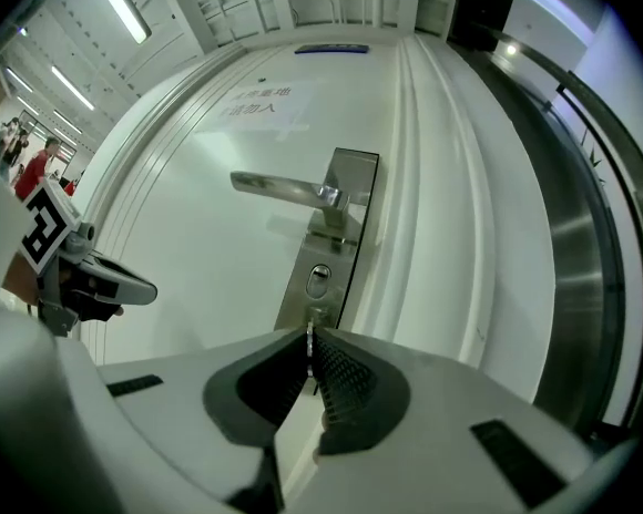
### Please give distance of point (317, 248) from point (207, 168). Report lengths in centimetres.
They're about 28.5 centimetres apart.

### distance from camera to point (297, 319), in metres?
0.184 metres.

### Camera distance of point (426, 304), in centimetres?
Looks like 14.4 centimetres.

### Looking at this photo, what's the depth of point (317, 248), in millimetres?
It's about 197 millimetres away.

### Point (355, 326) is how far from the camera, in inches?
The depth is 7.0 inches.

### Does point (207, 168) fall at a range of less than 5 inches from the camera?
no

